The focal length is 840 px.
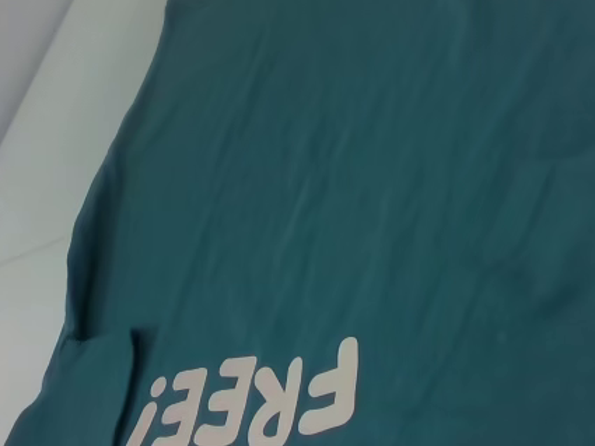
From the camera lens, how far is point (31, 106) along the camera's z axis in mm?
1087

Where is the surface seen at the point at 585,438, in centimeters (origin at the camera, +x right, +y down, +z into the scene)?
(10.2, 7.7, 30.5)

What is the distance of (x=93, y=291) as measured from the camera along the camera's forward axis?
656 mm

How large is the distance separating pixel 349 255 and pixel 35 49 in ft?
2.788

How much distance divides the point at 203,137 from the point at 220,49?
113 millimetres

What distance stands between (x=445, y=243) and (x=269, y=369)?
0.387ft

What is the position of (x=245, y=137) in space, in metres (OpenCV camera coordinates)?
(-0.038, -0.063, 0.622)

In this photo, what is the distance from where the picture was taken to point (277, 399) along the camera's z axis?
0.434 m

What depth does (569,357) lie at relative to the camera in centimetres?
32.8

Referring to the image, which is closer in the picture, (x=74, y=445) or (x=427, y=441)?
(x=427, y=441)

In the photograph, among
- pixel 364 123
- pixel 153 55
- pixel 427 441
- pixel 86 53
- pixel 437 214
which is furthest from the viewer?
pixel 86 53

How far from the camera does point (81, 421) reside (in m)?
0.556

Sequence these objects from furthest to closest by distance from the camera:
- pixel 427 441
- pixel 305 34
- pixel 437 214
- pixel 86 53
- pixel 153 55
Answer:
pixel 86 53 → pixel 153 55 → pixel 305 34 → pixel 437 214 → pixel 427 441

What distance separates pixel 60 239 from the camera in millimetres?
777

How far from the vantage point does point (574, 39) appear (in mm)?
429

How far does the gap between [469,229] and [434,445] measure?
0.108 metres

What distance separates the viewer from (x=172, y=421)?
48.8cm

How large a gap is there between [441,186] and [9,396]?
1.359 ft

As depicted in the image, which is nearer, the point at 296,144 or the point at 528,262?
the point at 528,262

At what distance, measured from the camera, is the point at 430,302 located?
396 mm

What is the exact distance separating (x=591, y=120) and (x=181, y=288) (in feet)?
0.948

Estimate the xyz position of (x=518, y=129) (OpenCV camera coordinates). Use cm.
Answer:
(10.9, -4.6, 42.1)
